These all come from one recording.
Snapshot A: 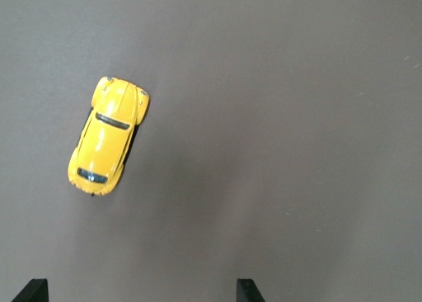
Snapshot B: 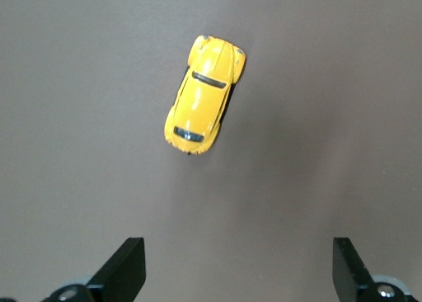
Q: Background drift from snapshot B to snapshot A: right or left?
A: left
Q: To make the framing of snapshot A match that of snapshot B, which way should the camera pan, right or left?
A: left
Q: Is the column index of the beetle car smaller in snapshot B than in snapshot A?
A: no
